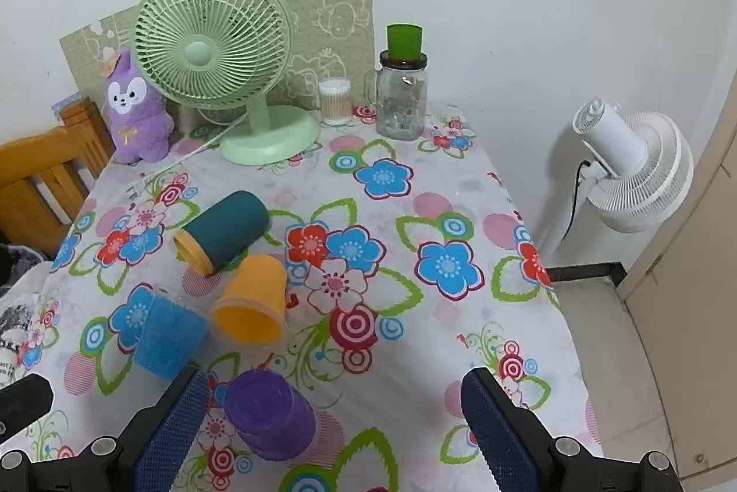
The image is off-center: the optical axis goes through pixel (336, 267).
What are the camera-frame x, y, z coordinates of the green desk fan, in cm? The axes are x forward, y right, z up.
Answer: [33.0, -14.0, 27.7]
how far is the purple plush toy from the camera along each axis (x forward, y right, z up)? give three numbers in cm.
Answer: [52.0, -34.4, 27.3]
